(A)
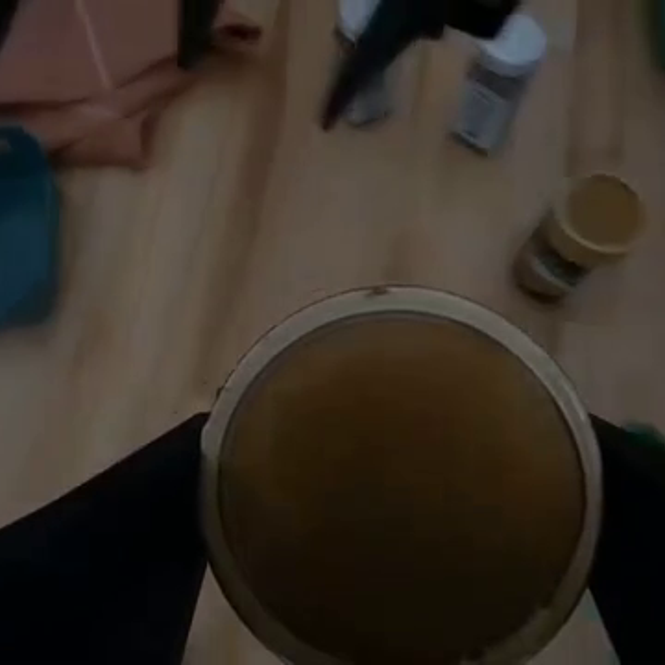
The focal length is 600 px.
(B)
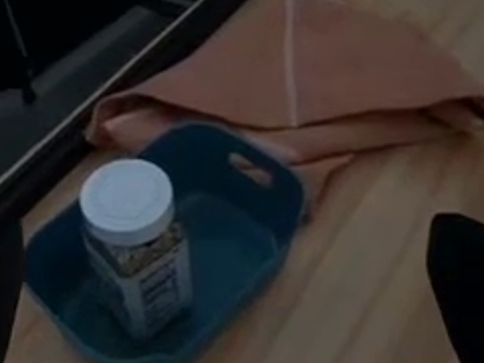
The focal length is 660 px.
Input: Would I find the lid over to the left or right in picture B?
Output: Left.
